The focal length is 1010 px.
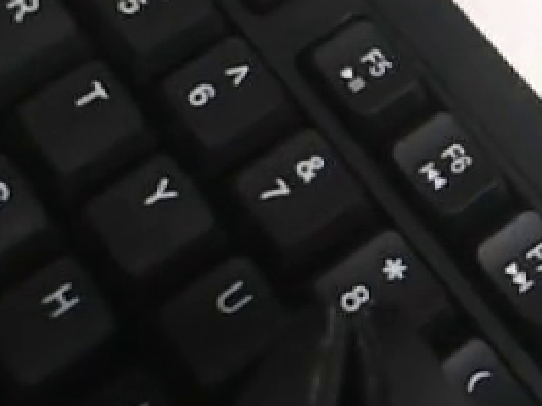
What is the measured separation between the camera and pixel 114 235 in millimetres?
143

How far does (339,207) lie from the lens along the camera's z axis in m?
0.142

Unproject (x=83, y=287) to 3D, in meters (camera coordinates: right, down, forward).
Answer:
(-0.025, 0.011, 0.141)

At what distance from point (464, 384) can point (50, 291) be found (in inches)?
2.25

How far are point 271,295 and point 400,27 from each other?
46mm

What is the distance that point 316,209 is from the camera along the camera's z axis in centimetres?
14.2

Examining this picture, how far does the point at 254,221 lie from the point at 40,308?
31 mm

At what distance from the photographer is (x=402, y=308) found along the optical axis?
0.137 m

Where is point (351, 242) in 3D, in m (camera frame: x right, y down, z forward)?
(0.011, 0.005, 0.142)

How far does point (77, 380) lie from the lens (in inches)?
5.44

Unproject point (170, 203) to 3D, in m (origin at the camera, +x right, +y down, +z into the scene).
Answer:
(-0.014, 0.000, 0.145)

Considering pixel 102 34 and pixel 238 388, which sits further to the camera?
pixel 102 34

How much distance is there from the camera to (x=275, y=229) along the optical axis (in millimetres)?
141

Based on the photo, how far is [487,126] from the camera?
147mm

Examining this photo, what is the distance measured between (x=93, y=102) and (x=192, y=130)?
0.051 ft

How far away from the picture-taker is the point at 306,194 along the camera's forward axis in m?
0.143

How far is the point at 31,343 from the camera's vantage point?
0.139 m

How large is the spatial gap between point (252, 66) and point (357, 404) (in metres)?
0.066

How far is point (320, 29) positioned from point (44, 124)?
4.3 cm
